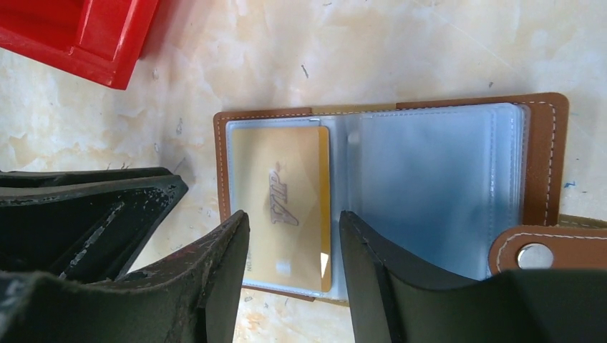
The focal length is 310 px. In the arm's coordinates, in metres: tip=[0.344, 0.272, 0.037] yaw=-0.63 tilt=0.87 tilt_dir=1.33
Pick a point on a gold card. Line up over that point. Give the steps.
Gold card: pixel (279, 176)
Where the gripper would land: (301, 213)
Error right in the image: about -0.011 m
Error up in the image: about 0.018 m
Image right, in the arm's axes = (cos(yaw), sin(yaw)) = (cos(-0.63), sin(-0.63)) = (0.808, -0.589)
Image up, in the arm's axes = (-sin(yaw), cos(yaw)) = (0.589, 0.808)
Move = error right * image right + error up * image up = -0.011 * (0.808, -0.589) + 0.018 * (0.589, 0.808) = (0.002, 0.021) m
Target = tip + move = (0.344, 0.272) + (0.002, 0.021) = (0.346, 0.293) m
Length of the move = sqrt(0.002^2 + 0.021^2) = 0.021 m
Lined up before the move (within 0.02 m)? 0.021 >= 0.02, so no
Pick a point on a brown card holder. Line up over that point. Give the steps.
Brown card holder: pixel (547, 103)
Where the gripper would land: (301, 213)
Error right in the image: about 0.099 m
Error up in the image: about 0.050 m
Image right, in the arm's axes = (cos(yaw), sin(yaw)) = (cos(-0.63), sin(-0.63)) = (0.808, -0.589)
Image up, in the arm's axes = (-sin(yaw), cos(yaw)) = (0.589, 0.808)
Move = error right * image right + error up * image up = 0.099 * (0.808, -0.589) + 0.050 * (0.589, 0.808) = (0.109, -0.018) m
Target = tip + move = (0.344, 0.272) + (0.109, -0.018) = (0.453, 0.254) m
Length of the move = sqrt(0.109^2 + (-0.018)^2) = 0.110 m
Lined up before the move (within 0.02 m)? 0.110 >= 0.02, so no
